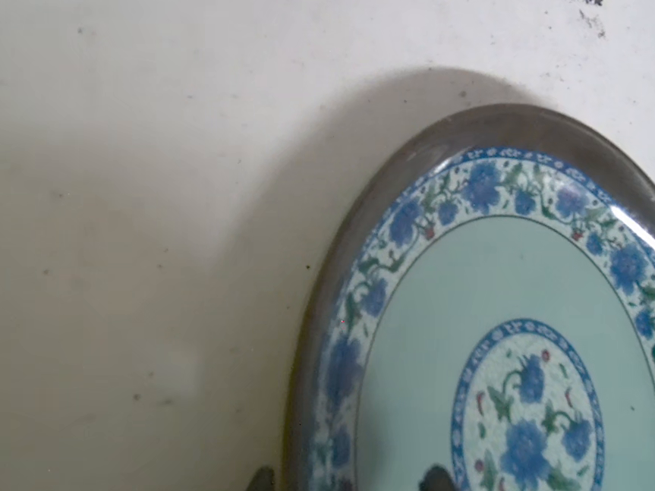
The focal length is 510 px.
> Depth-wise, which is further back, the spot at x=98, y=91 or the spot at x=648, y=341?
The spot at x=648, y=341.
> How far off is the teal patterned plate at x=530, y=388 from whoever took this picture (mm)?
~134 millimeters.
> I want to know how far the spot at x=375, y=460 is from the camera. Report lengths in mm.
~110 millimeters.
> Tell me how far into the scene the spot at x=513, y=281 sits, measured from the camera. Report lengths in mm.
~136 millimeters.
